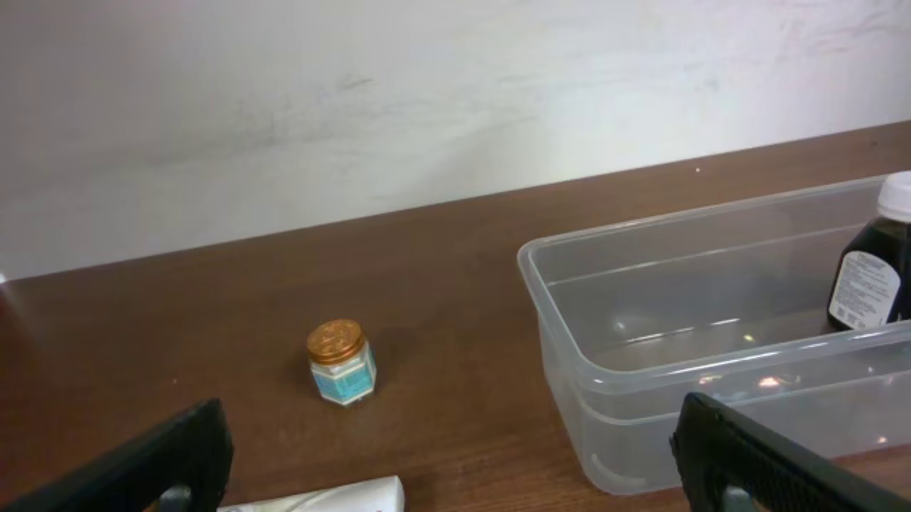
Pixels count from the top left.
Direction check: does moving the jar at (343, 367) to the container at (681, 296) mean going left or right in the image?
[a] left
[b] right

[b] right

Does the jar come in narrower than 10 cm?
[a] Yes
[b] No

[a] Yes

